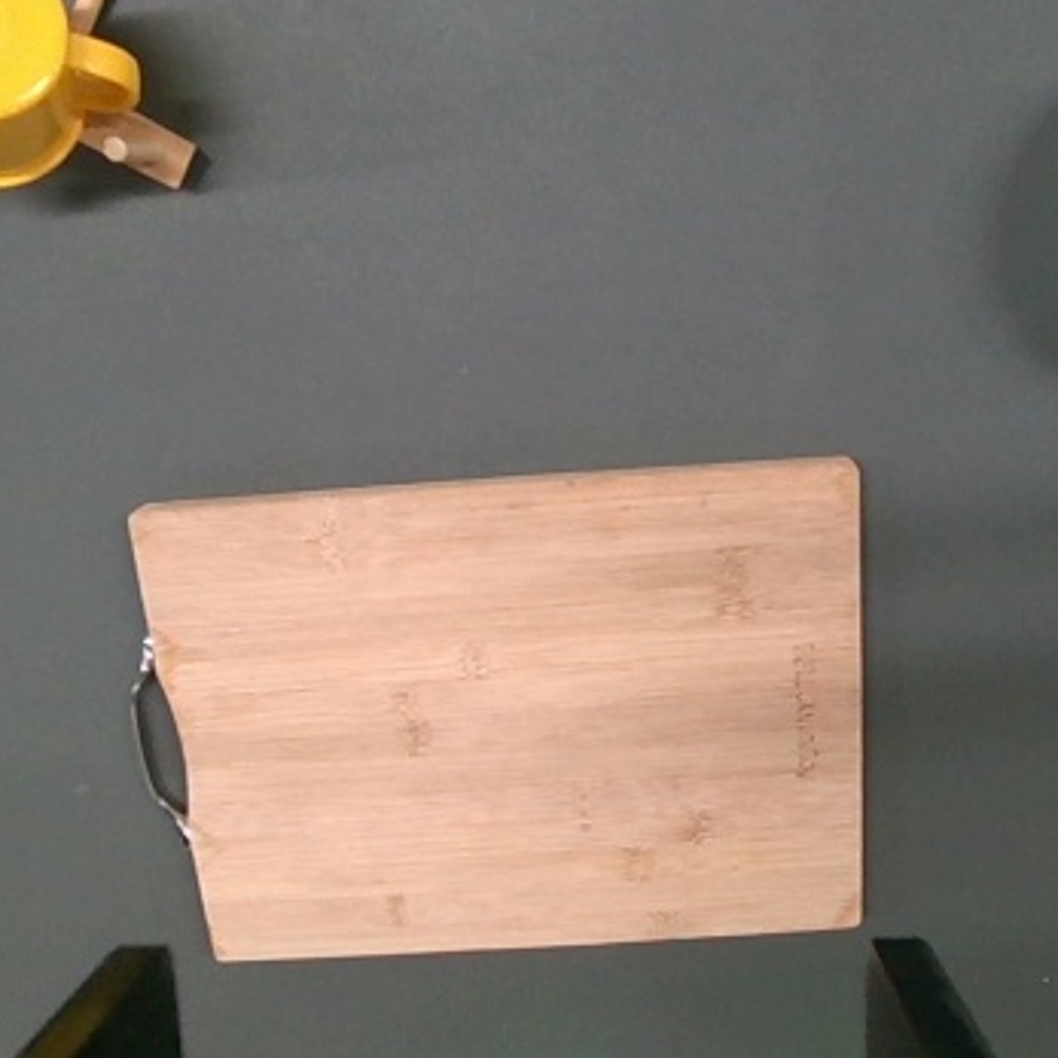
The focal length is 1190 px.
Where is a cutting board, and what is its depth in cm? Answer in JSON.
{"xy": [519, 711], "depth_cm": 55.9}
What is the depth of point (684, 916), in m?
0.59
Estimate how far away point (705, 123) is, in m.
0.50
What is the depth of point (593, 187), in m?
0.50
